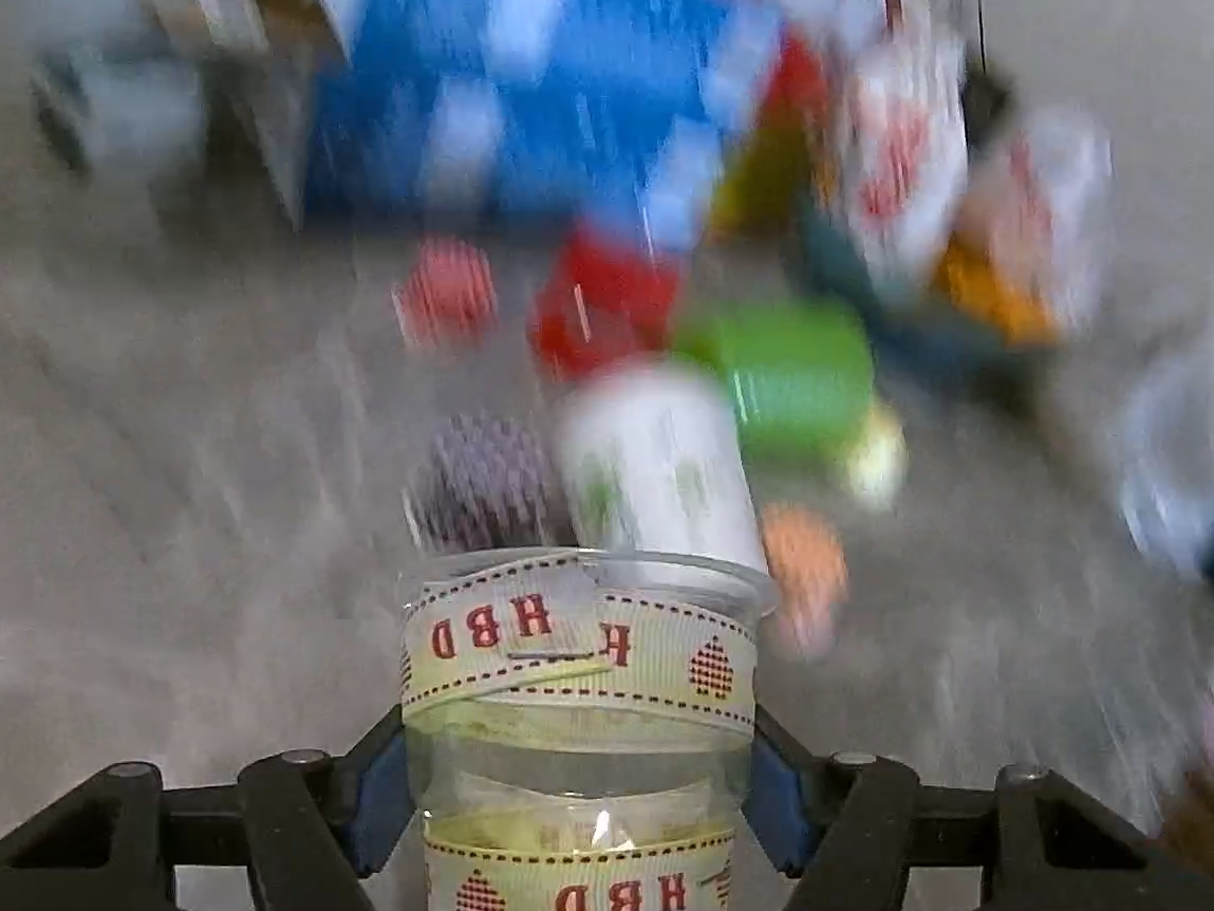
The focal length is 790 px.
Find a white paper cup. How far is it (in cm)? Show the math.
Location: (649, 442)
Edge pixels: (569, 498), (741, 460)
Size in pixels = √((741 - 569)² + (498 - 460)²) = 176 px
Actual size ≈ 5.8 cm
Distance from the camera = focal length × actual size / size in pixels = 790 × 5.8 / 176 = 26.0 cm
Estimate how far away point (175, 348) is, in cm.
29.9
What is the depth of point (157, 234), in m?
0.362
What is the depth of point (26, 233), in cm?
32.9
